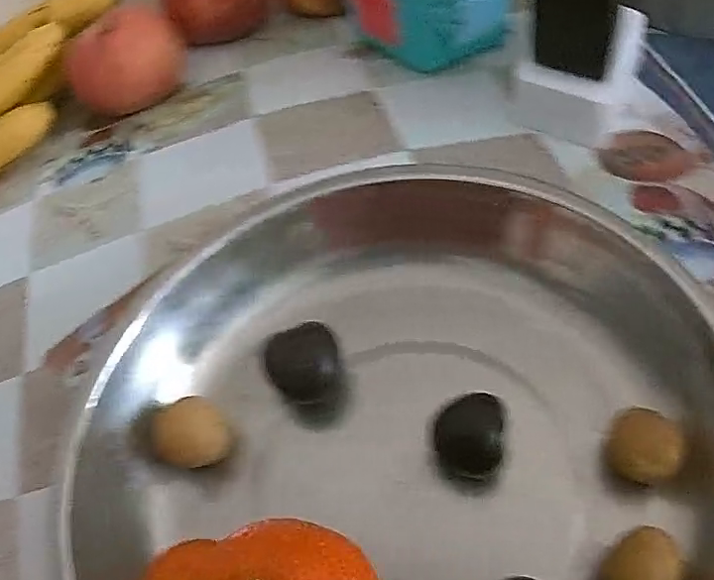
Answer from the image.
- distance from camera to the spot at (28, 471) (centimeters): 22.0
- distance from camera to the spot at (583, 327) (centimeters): 21.8
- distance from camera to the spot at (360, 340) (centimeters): 23.2
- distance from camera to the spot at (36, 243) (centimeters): 30.2
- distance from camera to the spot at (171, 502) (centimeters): 20.0
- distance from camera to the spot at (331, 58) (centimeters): 36.0
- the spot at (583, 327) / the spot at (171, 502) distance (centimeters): 16.5
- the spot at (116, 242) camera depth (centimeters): 28.9
